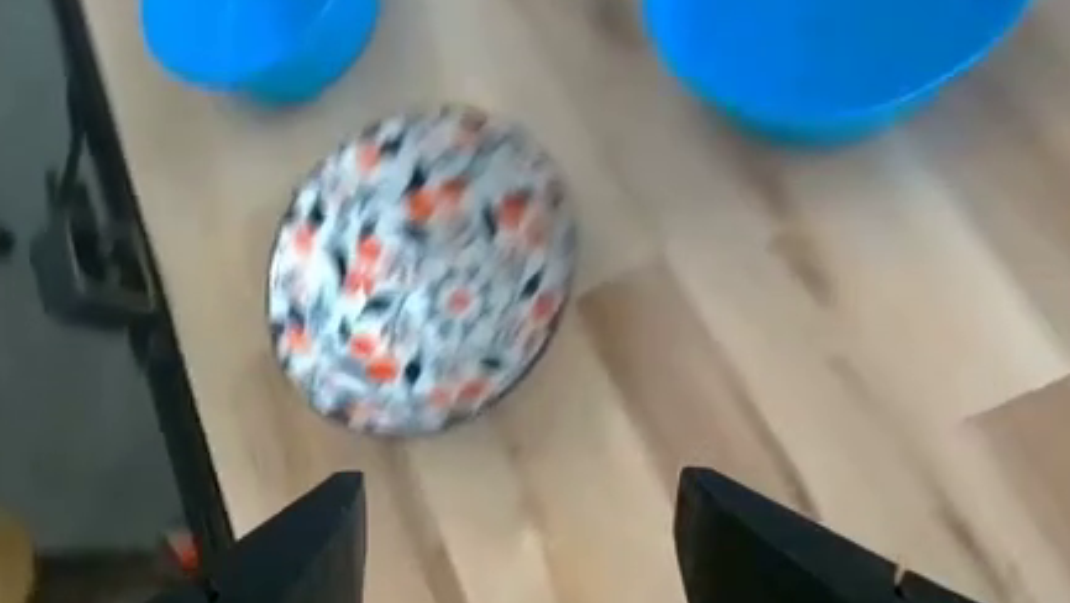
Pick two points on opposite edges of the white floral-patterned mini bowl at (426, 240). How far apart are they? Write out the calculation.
Real size ~ 12.5 cm
Opposite edges: (353, 425), (487, 117)
Size in pixels = sqrt((487 - 353)**2 + (425 - 117)**2) = 336 px
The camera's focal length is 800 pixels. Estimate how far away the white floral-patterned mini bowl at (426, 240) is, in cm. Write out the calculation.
Depth = focal length * real size / size in pixels = 800 * 12.5 / 336 = 29.8 cm
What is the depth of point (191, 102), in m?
0.426
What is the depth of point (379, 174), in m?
0.311
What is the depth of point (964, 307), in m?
0.264
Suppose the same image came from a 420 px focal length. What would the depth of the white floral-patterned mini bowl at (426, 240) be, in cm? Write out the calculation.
Depth = focal length * real size / size in pixels = 420 * 12.5 / 336 = 15.6 cm
